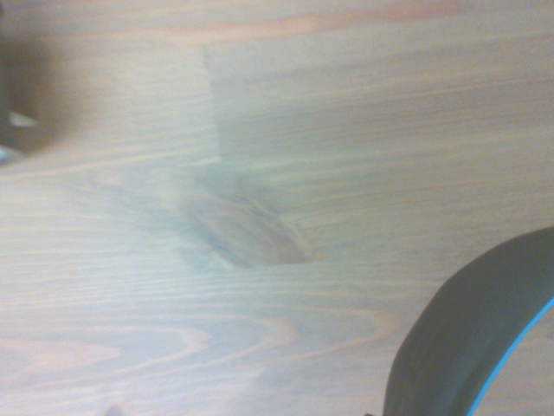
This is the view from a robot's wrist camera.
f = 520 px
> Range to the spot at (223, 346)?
~23.5 centimetres
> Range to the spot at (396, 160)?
~22.1 centimetres
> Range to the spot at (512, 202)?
~22.4 centimetres
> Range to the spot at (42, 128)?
~22.2 centimetres
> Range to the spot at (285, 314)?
~23.2 centimetres
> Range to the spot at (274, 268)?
~22.9 centimetres
